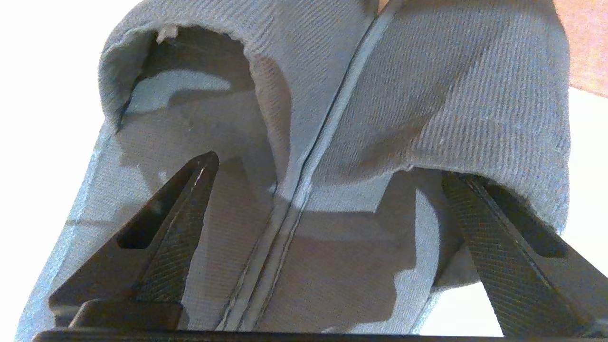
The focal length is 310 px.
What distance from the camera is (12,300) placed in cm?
12.9

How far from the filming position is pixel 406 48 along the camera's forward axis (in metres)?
0.15

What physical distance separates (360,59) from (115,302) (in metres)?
0.14

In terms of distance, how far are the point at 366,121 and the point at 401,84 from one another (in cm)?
2.3

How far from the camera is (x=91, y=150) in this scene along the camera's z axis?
13.9 cm

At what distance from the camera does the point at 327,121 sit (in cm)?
14.5

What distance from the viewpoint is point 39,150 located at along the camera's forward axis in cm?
13.7

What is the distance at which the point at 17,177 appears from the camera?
134 millimetres

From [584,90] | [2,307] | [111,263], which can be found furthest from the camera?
[584,90]

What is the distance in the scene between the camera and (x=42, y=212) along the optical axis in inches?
5.30

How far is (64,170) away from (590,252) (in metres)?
0.28

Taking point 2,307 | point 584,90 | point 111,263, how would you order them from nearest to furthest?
point 111,263 < point 2,307 < point 584,90

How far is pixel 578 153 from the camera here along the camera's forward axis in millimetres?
184

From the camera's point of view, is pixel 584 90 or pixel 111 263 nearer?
pixel 111 263

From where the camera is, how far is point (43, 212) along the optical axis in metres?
0.14

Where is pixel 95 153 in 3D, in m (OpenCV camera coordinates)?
(-0.096, -0.009, 0.139)

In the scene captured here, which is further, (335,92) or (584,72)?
(584,72)

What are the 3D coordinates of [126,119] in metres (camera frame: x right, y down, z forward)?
(-0.081, -0.024, 0.139)

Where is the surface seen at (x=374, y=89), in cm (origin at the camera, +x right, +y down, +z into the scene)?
(3.2, -4.0, 14.6)

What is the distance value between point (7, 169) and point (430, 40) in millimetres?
195

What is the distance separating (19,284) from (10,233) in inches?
0.87

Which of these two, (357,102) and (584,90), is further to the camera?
(584,90)
